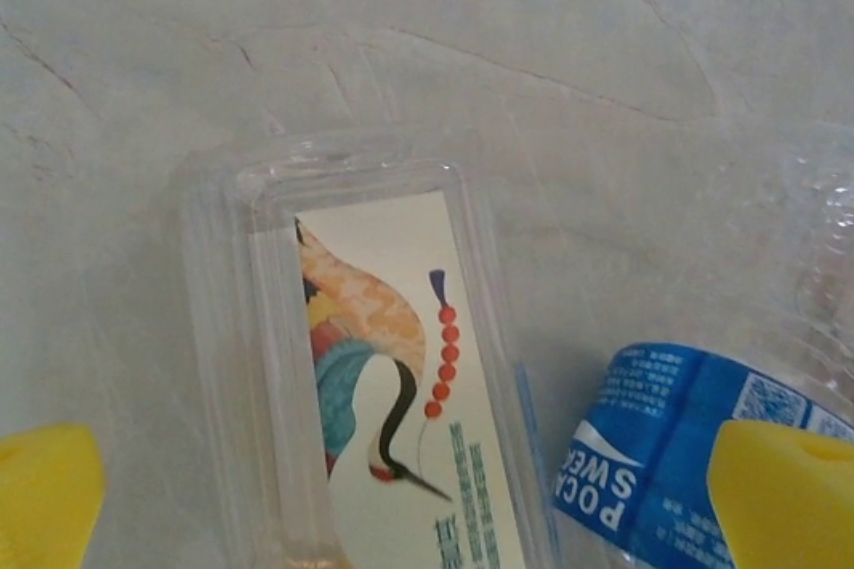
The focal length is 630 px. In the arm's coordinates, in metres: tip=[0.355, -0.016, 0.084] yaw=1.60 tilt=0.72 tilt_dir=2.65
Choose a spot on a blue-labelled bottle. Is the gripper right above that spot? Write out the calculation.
Blue-labelled bottle: pixel (665, 456)
Going straight down, the gripper lands at: (392, 450)
Error right in the image: about 0.068 m
Error up in the image: about -0.010 m
Image right, in the arm's axes = (cos(yaw), sin(yaw)) = (cos(1.60), sin(1.60)) = (-0.029, 1.000)
Image up, in the arm's axes = (-sin(yaw), cos(yaw)) = (-1.000, -0.029)
Move = error right * image right + error up * image up = 0.068 * (-0.029, 1.000) + (-0.010) * (-1.000, -0.029) = (0.008, 0.068) m
Target = tip + move = (0.355, -0.016) + (0.008, 0.068) = (0.363, 0.052) m
Distance to move = sqrt(0.008^2 + 0.068^2) = 0.068 m
Lined up (within 0.02 m)? 0.068 >= 0.02, so no
